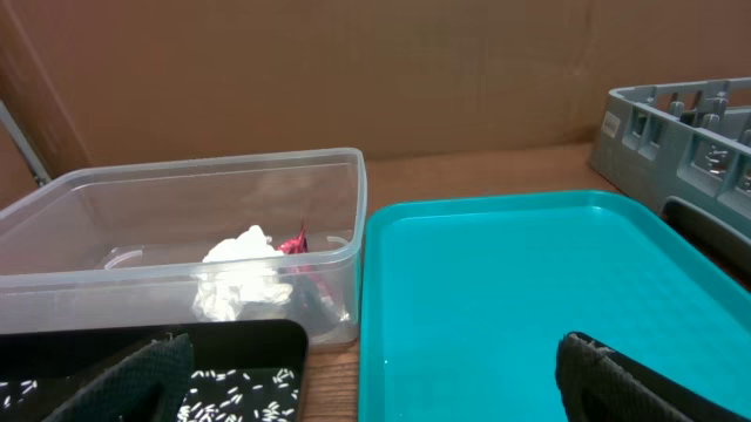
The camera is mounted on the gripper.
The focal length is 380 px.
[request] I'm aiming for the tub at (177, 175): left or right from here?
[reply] Left.
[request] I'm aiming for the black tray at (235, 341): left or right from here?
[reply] Left.
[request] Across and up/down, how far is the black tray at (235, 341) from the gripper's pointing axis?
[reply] 10.1 cm to the left, 13.1 cm down.
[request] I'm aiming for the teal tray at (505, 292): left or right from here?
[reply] Right.
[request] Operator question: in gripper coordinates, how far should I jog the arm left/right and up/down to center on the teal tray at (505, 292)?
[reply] 11.4 cm to the right, 13.9 cm down.
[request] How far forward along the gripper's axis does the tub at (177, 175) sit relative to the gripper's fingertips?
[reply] 30.9 cm.
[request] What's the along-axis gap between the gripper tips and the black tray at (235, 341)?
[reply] 13.3 cm.
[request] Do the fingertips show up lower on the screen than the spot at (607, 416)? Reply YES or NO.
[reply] NO.
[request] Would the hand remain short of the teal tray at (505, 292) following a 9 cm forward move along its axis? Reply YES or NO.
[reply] YES.
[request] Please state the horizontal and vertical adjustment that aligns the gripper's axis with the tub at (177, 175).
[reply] 21.2 cm to the left, 7.0 cm down.
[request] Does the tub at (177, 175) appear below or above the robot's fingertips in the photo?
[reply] Above.
